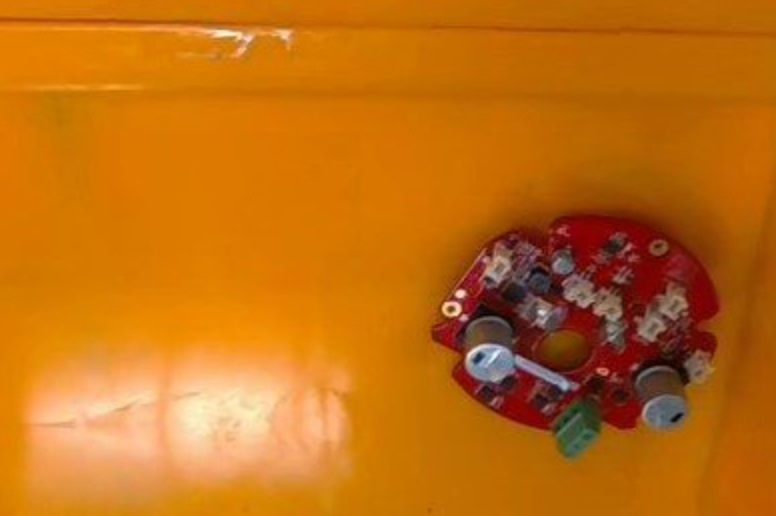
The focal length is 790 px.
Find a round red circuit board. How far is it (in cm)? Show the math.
Location: (631, 297)
Edges: (437, 323), (701, 323)
Size in the image = 701 - 437 = 264 px
Actual size ≈ 8.8 cm
Depth = focal length × actual size / size in the image = 790 × 8.8 / 264 = 26.3 cm
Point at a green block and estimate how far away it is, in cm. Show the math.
Location: (581, 423)
Edges: (558, 445), (597, 406)
Size in the image = √((597 - 558)² + (445 - 406)²) = 55 px
Actual size ≈ 1.9 cm
Depth = focal length × actual size / size in the image = 790 × 1.9 / 55 = 27.3 cm
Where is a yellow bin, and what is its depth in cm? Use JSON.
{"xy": [265, 1], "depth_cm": 15.9}
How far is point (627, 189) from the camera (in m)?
0.250
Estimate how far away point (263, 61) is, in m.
0.164
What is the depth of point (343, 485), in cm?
29.5
